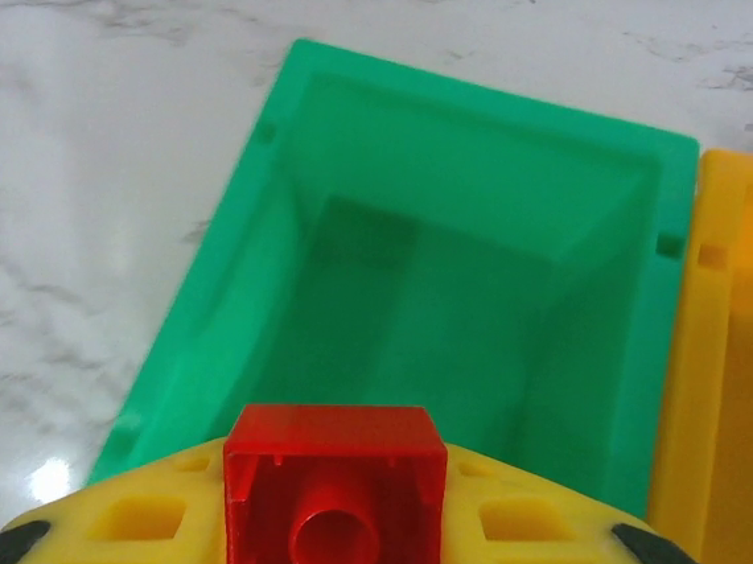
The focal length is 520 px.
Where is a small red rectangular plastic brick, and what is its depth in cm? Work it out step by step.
Pixel: (334, 488)
Opposite edges: (226, 494), (443, 494)
Size in pixels = 443 − 226 = 217 px
Actual size ≈ 2.9 cm
Distance from the camera = focal length × actual size ÷ size in pixels = 520 × 2.9 ÷ 217 = 6.9 cm
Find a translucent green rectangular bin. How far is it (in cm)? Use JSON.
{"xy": [460, 250], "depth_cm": 21.2}
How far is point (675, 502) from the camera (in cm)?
11.1
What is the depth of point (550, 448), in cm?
15.5
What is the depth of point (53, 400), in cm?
20.4
